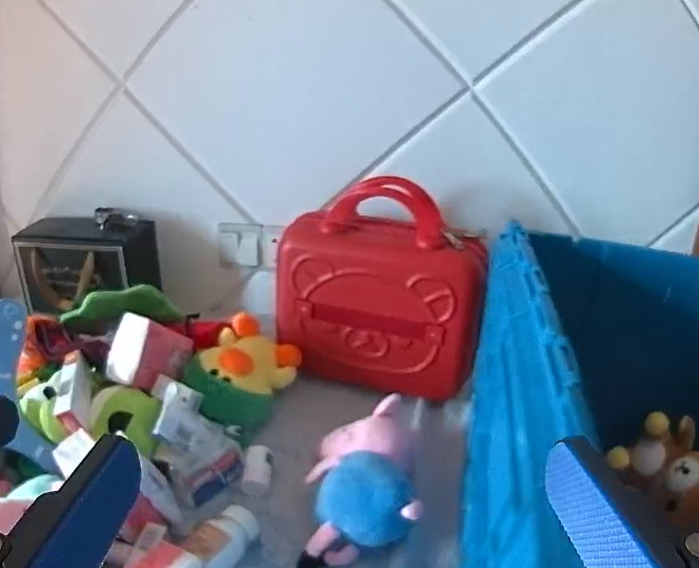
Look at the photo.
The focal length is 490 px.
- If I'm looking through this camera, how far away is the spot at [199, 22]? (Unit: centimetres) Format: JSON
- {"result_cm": 70.3}
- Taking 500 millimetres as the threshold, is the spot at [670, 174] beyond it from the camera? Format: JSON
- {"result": true}
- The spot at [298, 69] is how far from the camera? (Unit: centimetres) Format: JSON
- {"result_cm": 72.4}
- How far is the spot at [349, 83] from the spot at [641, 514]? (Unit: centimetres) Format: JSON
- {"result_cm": 74.3}
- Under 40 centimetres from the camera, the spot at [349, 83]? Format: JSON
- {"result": false}
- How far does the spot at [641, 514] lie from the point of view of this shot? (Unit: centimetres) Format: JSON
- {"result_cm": 7.6}
